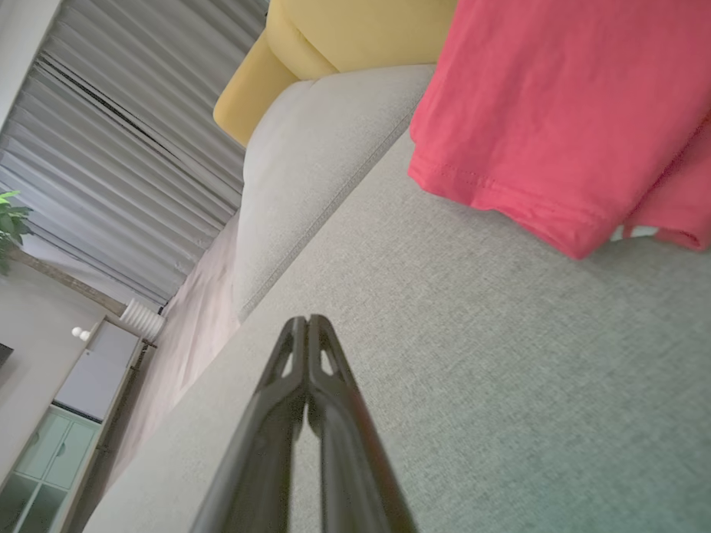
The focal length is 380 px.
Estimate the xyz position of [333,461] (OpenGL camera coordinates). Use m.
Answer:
(-0.004, -0.033, -0.062)

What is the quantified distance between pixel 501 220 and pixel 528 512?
141 mm

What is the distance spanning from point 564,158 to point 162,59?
3.738m

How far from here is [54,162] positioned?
3.125 metres

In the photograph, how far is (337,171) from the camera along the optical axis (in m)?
0.612

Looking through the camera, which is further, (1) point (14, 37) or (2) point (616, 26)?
(1) point (14, 37)

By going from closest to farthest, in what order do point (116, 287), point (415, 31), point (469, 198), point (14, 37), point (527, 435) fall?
point (527, 435) < point (469, 198) < point (415, 31) < point (14, 37) < point (116, 287)

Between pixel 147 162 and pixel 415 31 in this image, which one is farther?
pixel 147 162

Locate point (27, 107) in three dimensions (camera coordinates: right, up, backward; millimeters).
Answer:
(-2773, 1369, -2908)

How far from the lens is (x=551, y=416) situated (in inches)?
5.68

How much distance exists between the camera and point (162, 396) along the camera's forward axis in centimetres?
196.5

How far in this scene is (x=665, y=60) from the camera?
157 millimetres

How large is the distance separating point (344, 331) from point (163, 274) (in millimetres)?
4059

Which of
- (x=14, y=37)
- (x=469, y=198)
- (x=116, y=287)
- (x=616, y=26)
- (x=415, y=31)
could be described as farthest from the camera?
(x=116, y=287)

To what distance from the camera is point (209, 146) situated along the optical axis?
341.4 centimetres

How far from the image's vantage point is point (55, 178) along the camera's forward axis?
3.177 meters

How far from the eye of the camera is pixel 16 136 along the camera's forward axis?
2962mm

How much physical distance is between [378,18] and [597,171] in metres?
0.694

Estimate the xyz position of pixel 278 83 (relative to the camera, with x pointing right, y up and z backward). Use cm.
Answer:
(-51.2, 120.8, -254.7)

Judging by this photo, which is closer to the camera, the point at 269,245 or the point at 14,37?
the point at 269,245

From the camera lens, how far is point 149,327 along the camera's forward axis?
3136 millimetres

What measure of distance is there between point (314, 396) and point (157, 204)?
13.039ft

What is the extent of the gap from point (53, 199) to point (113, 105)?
3.531 feet
